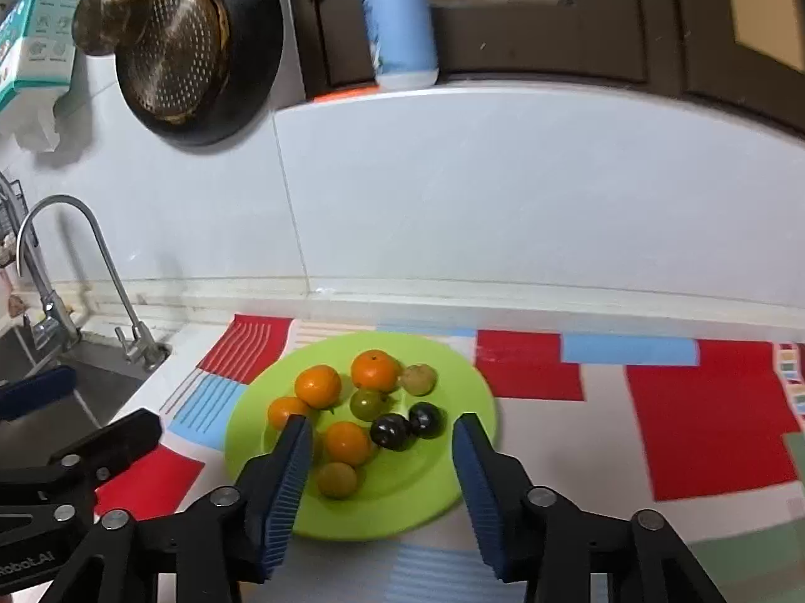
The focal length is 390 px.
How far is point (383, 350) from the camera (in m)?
0.333
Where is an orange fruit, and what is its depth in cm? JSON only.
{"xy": [319, 385], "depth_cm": 30.8}
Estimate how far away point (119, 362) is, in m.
0.459
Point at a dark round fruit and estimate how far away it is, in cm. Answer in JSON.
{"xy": [392, 432], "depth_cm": 26.5}
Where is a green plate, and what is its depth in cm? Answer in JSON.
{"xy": [406, 489], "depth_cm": 24.2}
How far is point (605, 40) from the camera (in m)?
0.248
